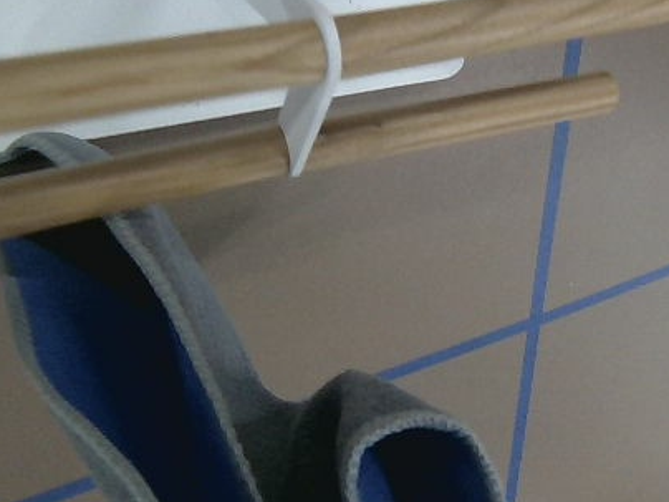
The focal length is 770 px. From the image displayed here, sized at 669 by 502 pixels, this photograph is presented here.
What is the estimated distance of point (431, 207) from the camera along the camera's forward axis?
40.0 cm

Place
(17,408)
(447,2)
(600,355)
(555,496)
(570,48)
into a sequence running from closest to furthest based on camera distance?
1. (447,2)
2. (17,408)
3. (570,48)
4. (600,355)
5. (555,496)

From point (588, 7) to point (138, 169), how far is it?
0.130 meters

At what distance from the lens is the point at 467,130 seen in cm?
24.4

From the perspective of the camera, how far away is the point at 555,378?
0.533 metres

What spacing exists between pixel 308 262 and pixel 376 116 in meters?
0.160

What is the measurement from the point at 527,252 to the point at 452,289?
0.171 ft

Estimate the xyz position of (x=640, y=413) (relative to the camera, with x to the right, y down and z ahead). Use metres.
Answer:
(0.245, 0.131, 0.610)

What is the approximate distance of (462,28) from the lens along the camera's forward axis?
0.190m

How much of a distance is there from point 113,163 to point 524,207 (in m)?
0.274

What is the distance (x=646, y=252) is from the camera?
502 mm

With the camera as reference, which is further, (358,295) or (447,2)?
(358,295)

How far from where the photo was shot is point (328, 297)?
0.402 metres

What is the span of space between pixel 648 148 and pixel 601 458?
0.290 metres

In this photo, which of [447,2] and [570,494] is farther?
[570,494]

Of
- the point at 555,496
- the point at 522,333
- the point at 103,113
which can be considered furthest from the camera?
the point at 555,496

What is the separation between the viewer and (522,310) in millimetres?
477

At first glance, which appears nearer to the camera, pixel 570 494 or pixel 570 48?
pixel 570 48

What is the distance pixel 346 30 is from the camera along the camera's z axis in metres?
0.179

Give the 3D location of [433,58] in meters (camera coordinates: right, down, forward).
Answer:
(0.025, -0.049, 0.192)

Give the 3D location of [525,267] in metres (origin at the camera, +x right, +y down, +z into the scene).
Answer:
(0.115, 0.010, 0.457)

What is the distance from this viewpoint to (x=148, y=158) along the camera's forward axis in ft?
0.695

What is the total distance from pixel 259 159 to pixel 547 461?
0.452m
